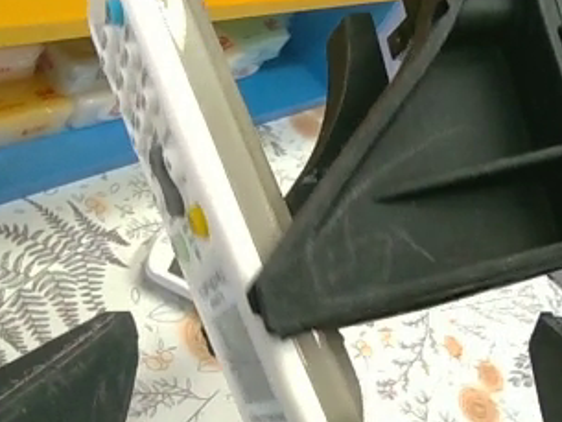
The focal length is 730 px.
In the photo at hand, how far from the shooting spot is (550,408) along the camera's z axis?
13.2cm

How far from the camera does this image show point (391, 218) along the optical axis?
0.503 ft

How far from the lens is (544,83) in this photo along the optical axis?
0.537ft

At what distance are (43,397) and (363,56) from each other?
16.0 cm

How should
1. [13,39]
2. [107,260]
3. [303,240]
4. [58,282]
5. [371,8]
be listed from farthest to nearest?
[371,8] → [107,260] → [58,282] → [13,39] → [303,240]

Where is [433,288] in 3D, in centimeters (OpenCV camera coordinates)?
(3.2, 1.6, 15.0)

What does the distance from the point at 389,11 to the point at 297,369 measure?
1.824 feet

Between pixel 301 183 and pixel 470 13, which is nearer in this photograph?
pixel 470 13

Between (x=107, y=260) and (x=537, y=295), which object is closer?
(x=107, y=260)

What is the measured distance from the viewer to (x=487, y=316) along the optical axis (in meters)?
0.63

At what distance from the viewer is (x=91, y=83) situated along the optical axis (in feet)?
1.63

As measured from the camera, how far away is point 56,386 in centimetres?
11.2

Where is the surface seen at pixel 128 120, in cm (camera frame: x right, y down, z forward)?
(-3.7, -2.2, 18.0)

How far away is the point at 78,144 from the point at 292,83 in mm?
252

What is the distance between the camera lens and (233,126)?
0.16m

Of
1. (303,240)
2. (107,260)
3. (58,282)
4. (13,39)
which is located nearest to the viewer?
(303,240)

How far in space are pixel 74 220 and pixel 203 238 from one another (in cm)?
34.4

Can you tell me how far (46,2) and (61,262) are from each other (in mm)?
157

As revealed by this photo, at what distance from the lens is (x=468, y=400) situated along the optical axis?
543 mm

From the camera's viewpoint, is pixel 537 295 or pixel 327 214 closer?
pixel 327 214

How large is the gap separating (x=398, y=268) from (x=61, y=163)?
1.260 ft

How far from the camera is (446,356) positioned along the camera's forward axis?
565 mm

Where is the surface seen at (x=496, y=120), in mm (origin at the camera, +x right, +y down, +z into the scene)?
(51, -21, 167)
